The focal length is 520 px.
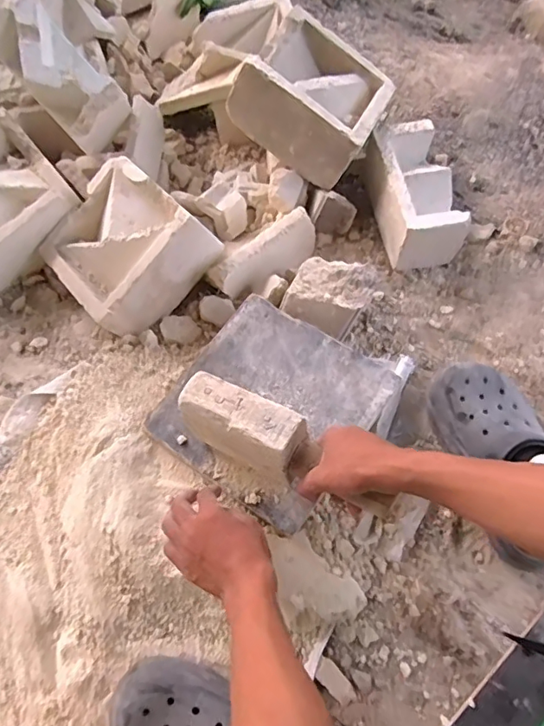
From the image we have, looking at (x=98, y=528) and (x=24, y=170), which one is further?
(x=24, y=170)

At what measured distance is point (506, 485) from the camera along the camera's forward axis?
1.264 ft

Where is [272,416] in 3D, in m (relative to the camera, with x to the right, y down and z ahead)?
(0.001, 0.056, 0.529)

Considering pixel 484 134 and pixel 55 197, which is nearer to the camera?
pixel 55 197

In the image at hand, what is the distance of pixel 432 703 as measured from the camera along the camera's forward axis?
56.6 centimetres

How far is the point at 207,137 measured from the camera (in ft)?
3.19

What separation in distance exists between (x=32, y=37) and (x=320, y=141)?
0.42m

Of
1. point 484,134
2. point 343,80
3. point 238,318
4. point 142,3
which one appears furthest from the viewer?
point 142,3

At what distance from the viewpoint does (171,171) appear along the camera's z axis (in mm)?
925

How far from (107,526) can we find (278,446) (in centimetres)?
23.3

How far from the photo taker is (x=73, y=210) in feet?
2.58

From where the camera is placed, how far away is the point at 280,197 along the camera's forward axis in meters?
0.82

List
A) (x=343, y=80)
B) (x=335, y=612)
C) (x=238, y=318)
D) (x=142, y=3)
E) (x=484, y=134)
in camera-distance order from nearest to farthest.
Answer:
(x=335, y=612) < (x=238, y=318) < (x=343, y=80) < (x=484, y=134) < (x=142, y=3)

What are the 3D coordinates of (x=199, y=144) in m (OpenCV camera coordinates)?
(-0.132, -0.392, 0.972)

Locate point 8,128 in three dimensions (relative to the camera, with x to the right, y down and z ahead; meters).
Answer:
(-0.400, -0.352, 0.817)

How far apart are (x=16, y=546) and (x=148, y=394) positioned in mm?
247

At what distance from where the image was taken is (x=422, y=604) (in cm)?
60.7

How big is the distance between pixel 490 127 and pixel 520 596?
30.17 inches

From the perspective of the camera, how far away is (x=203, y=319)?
0.78 metres

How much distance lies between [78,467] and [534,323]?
0.67m

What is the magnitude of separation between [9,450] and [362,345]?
0.52 meters

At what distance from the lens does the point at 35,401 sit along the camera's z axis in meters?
0.72

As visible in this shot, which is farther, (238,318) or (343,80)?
(343,80)
